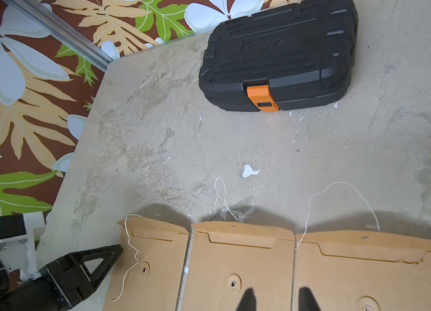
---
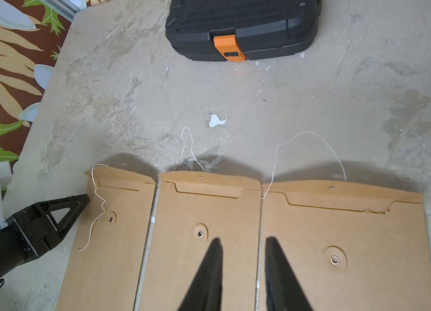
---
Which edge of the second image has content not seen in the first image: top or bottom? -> bottom
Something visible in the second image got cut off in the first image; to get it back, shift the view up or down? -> down
